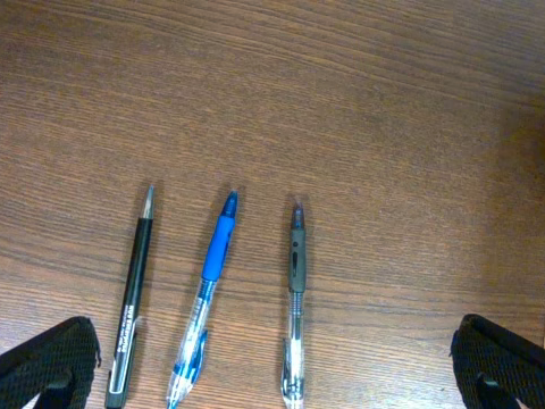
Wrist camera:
Q: To back the gripper away from the black pen @ 117,387 along the image's horizontal axis, should it move left or right?
A: right
Q: Say the robot moves its gripper 3.5cm forward in the direction it's pointing. Would the fingertips end up past where they'd be level with the black pen @ 117,387?
A: no
Q: Horizontal direction for moving the black pen @ 117,387 to the grey pen @ 292,376? (left/right)
A: right
Q: To get to the grey pen @ 292,376, must the blue pen @ 187,364 move right or left in the picture?
A: right
Q: So the gripper's too close to the blue pen @ 187,364 — which way should it move in the image, up or down?
A: up
